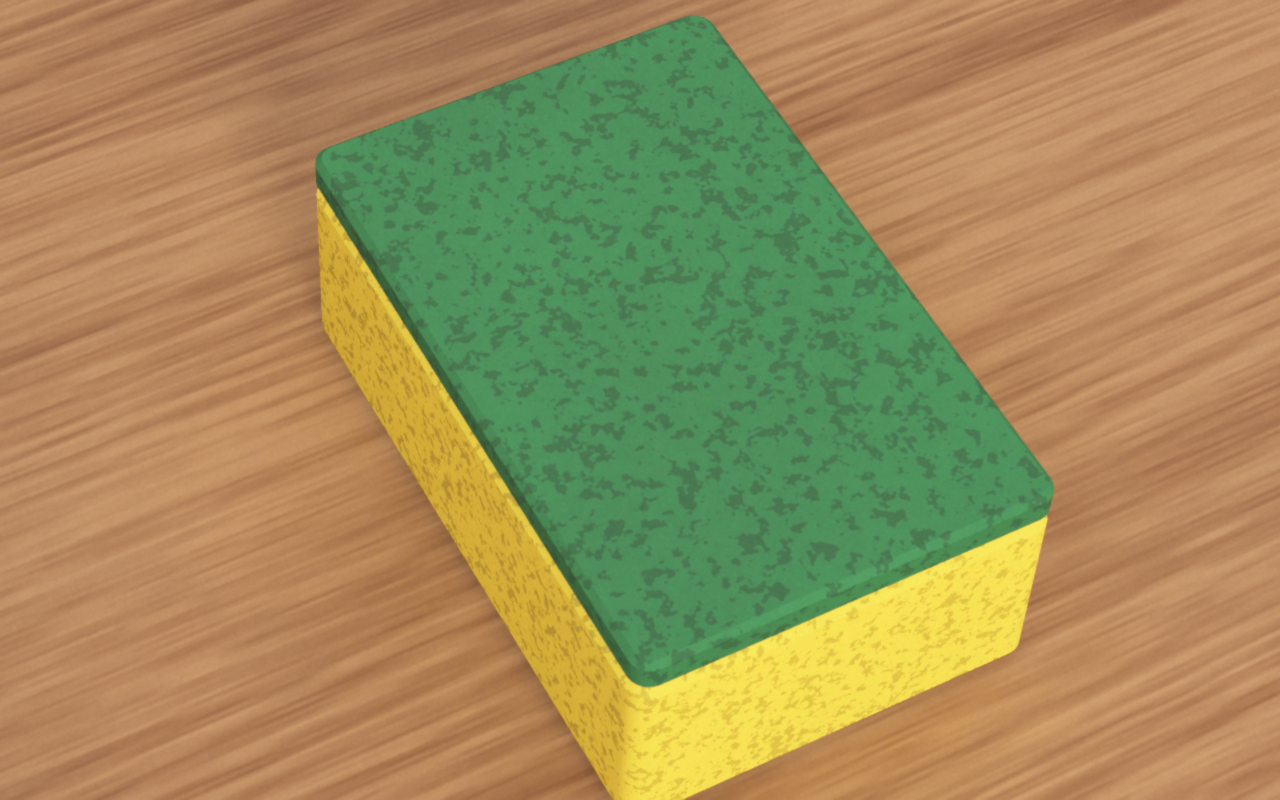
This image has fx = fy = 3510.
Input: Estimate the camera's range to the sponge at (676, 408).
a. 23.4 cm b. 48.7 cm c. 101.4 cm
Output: b.
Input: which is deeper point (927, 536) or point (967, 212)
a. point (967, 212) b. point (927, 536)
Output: a.
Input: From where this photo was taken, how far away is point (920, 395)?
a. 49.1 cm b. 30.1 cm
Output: a.
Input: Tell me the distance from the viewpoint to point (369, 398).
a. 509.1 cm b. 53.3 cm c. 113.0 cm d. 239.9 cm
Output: b.
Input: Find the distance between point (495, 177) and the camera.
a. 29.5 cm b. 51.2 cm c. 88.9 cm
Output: b.
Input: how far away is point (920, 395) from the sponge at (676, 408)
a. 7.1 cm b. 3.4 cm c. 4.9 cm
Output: b.
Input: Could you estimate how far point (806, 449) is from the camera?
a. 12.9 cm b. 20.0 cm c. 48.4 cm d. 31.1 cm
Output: c.
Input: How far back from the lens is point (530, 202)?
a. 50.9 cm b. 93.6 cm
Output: a.
